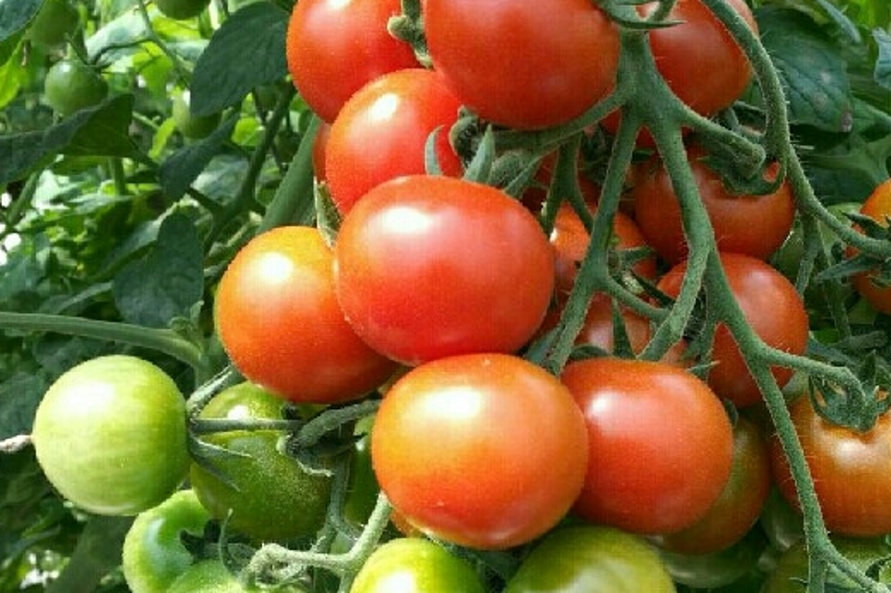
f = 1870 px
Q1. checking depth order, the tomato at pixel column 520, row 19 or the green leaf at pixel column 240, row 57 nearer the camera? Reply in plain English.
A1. Should be the tomato.

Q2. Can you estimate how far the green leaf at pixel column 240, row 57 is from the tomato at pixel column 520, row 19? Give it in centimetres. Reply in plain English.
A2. They're about 16.7cm apart.

